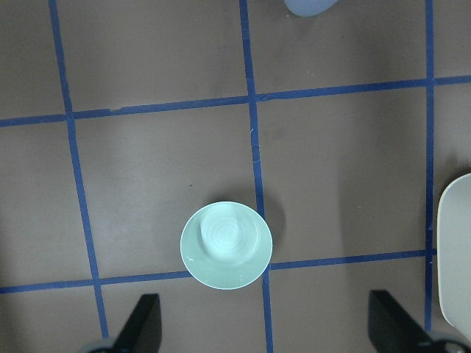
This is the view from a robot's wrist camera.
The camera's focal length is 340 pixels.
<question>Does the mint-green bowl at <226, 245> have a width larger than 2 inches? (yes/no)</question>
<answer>yes</answer>
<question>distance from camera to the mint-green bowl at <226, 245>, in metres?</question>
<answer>Its depth is about 0.483 metres.</answer>
